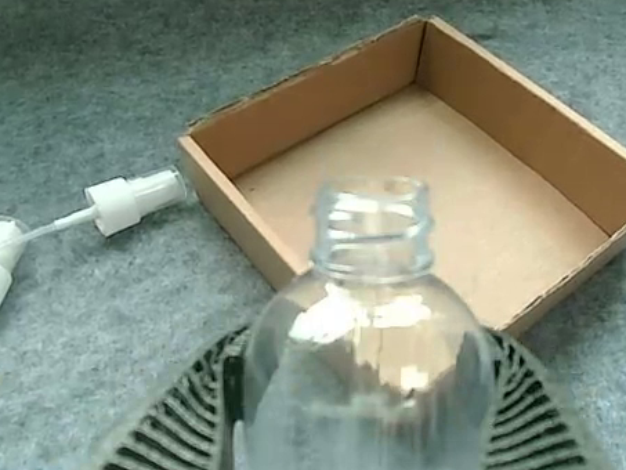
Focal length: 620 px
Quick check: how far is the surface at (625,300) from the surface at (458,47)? 6.0 inches
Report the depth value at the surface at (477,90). 12.8 inches
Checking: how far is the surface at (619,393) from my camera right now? 9.8 inches
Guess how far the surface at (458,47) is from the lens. 12.7 inches
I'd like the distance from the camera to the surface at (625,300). 10.9 inches
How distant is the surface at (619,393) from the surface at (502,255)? 3.0 inches
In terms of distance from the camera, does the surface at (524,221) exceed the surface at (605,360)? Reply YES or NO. YES
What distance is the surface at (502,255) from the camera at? 11.3 inches
